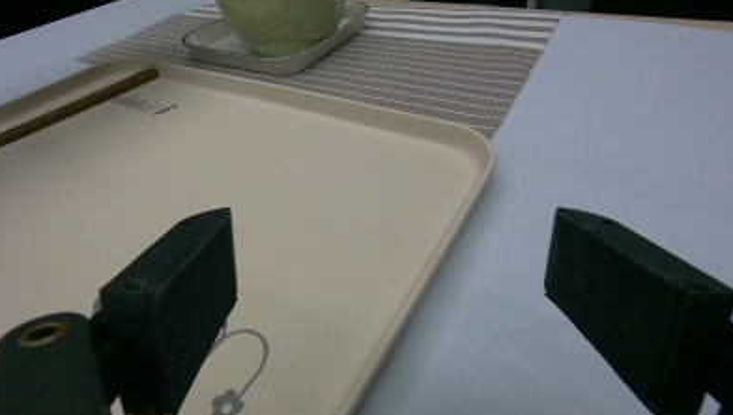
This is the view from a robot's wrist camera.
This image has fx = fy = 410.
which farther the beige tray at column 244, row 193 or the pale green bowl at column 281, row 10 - the pale green bowl
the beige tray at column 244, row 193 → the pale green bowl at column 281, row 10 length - 0.17 m
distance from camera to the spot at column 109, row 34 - 0.48 m
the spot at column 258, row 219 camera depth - 0.21 m
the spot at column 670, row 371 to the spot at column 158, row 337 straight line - 0.09 m
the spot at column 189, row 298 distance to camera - 0.07 m
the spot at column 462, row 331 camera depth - 0.16 m
